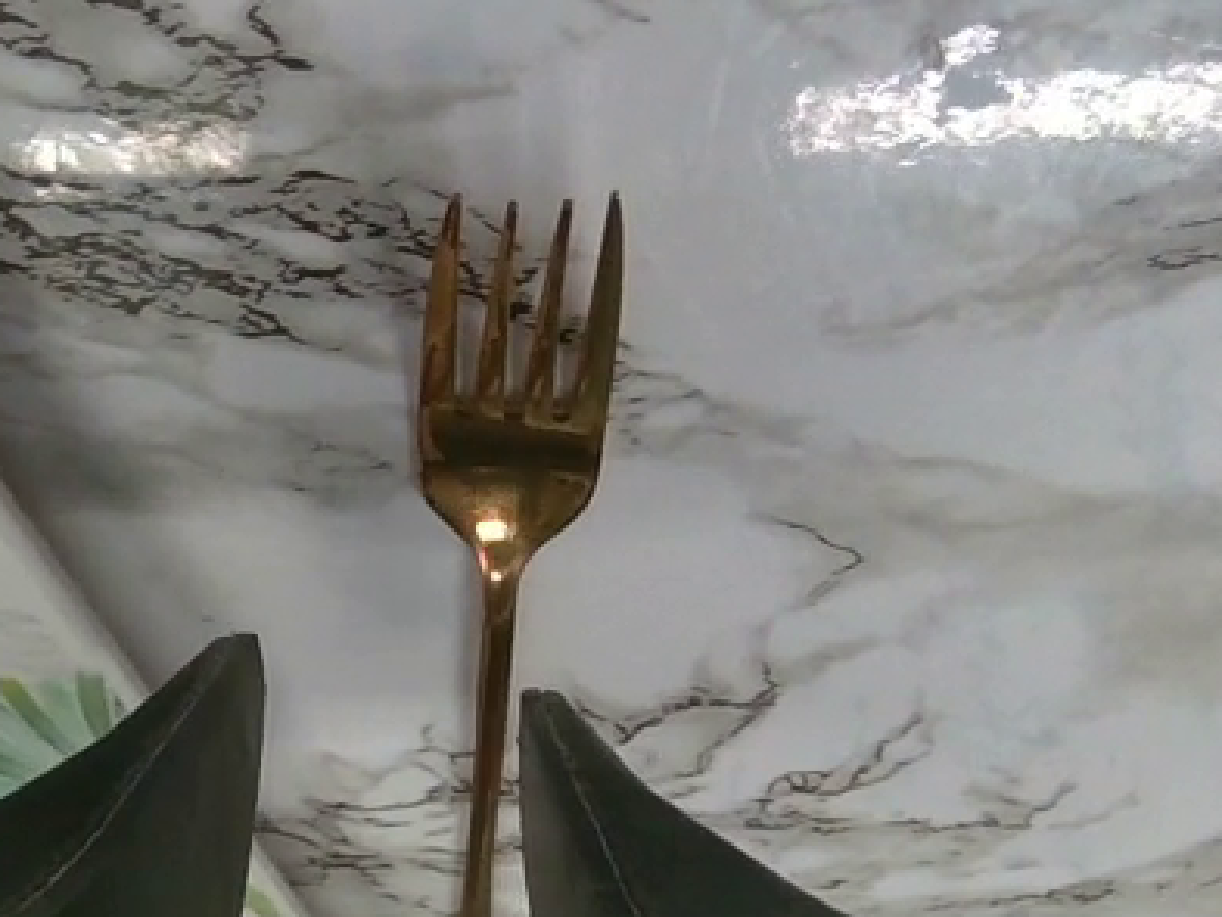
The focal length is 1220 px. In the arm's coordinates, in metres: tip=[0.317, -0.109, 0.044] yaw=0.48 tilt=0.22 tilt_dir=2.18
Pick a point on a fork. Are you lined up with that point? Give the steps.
Fork: pixel (505, 452)
Going straight down, the gripper lands at: (395, 567)
Gap right in the picture ≈ 0.015 m
Gap up in the picture ≈ 0.022 m
Picture right, in the arm's axes = (cos(yaw), sin(yaw)) = (cos(0.48), sin(0.48)) = (0.887, 0.462)
Picture up, in the arm's axes = (-sin(yaw), cos(yaw)) = (-0.462, 0.887)
Move = gap right × picture right + gap up × picture up = 0.015 × (0.887, 0.462) + 0.022 × (-0.462, 0.887) = (0.003, 0.026) m
New position = tip + move = (0.317, -0.109) + (0.003, 0.026) = (0.320, -0.083) m
Distance to move = √(0.003² + 0.026²) = 0.026 m
Lined up (within 0.02 m)? 0.026 ≥ 0.02, so no
